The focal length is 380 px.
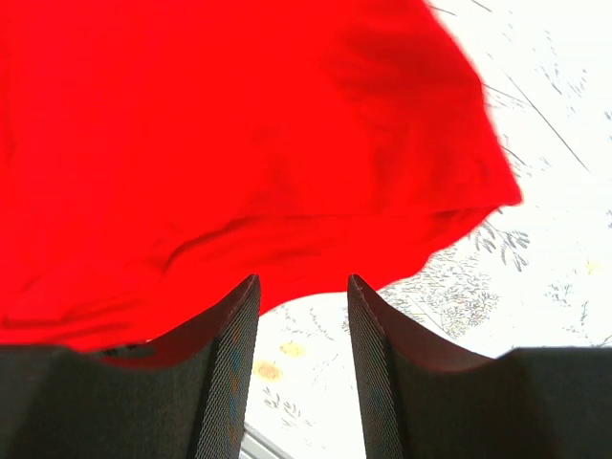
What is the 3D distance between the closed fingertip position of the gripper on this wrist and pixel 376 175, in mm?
85

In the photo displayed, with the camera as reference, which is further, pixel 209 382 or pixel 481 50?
pixel 481 50

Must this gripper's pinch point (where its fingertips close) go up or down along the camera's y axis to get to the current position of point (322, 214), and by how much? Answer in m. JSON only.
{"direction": "up", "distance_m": 0.030}

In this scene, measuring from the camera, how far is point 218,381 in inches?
3.10

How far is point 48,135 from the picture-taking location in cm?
23.6

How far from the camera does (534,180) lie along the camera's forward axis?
0.635 feet

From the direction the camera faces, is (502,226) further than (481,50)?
Yes

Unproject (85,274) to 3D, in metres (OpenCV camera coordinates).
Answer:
(-0.170, 0.032, 0.288)

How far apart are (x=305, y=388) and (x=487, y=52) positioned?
272 millimetres

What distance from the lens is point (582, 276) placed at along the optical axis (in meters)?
0.215

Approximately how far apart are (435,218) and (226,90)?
13.3 cm

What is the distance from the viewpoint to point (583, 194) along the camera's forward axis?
19.2cm

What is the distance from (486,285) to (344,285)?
0.087m

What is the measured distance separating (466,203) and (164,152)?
0.573ft

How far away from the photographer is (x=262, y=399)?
0.336m

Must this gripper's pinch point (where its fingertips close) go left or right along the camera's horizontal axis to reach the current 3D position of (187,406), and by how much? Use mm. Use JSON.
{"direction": "left", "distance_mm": 18}

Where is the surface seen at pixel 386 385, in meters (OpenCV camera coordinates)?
(0.016, 0.030, 0.073)

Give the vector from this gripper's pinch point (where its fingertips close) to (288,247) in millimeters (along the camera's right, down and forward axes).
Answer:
(-10, -11, 91)

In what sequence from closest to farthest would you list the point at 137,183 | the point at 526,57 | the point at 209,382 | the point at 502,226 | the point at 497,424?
the point at 497,424
the point at 209,382
the point at 526,57
the point at 502,226
the point at 137,183

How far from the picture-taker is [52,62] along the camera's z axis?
21.1 cm

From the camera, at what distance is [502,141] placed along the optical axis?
7.34 inches

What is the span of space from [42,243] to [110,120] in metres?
0.127

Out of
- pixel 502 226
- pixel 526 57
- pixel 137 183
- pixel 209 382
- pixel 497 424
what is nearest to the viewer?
pixel 497 424

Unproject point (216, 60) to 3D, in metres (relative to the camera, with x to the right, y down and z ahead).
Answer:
(-0.046, -0.088, 0.190)

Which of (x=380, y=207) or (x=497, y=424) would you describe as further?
(x=380, y=207)

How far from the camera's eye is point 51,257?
0.944 ft

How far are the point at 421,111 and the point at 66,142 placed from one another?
0.216m
